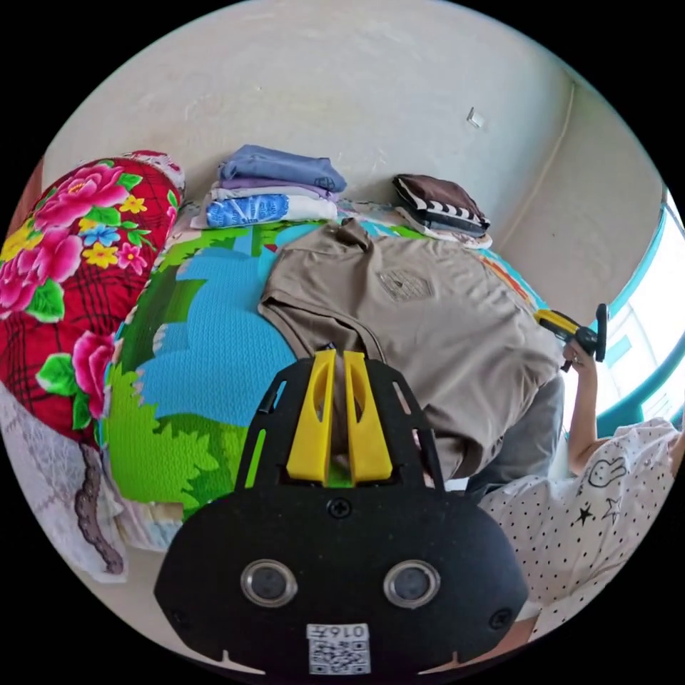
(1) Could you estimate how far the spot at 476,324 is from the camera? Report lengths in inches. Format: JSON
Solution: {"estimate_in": 18.2}
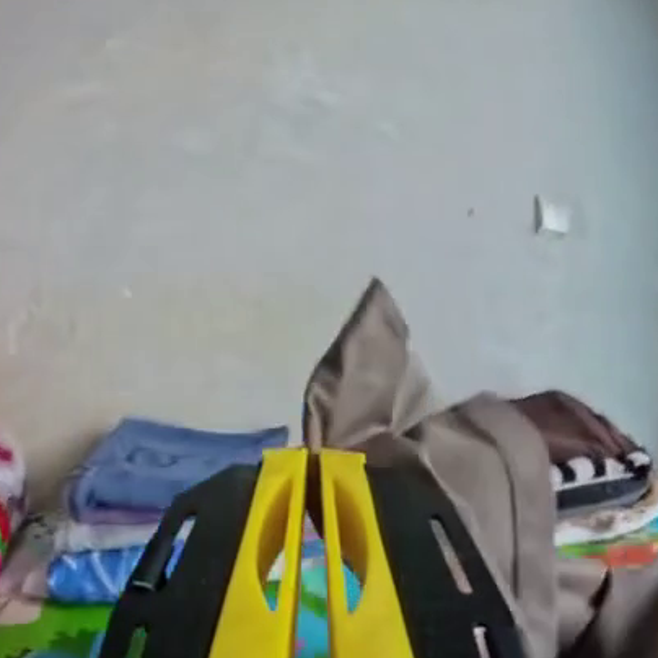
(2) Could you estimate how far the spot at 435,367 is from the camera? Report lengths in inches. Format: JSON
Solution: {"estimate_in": 48.0}
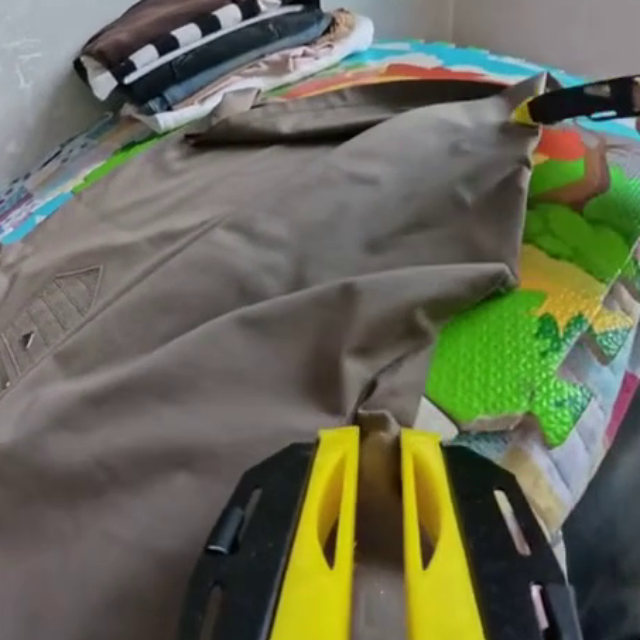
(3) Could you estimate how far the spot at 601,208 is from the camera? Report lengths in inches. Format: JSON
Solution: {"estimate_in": 13.1}
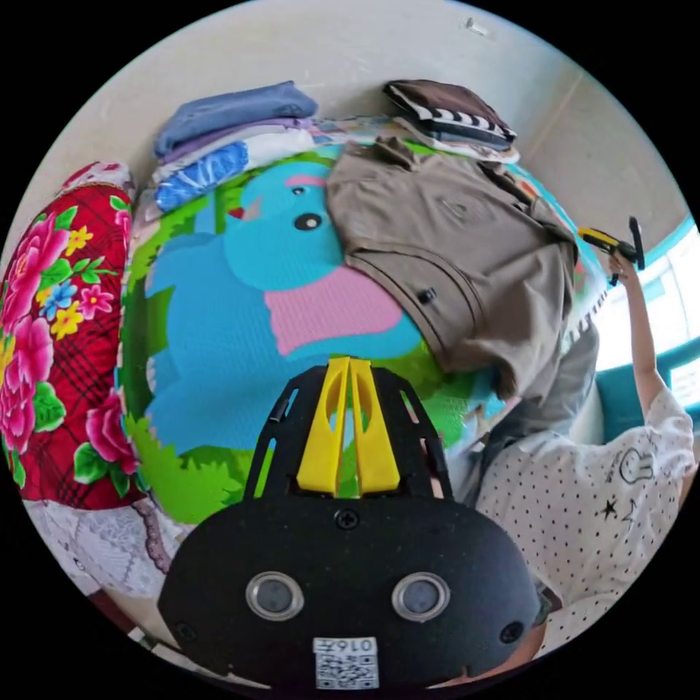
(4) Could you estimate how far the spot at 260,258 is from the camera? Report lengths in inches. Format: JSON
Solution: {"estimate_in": 12.1}
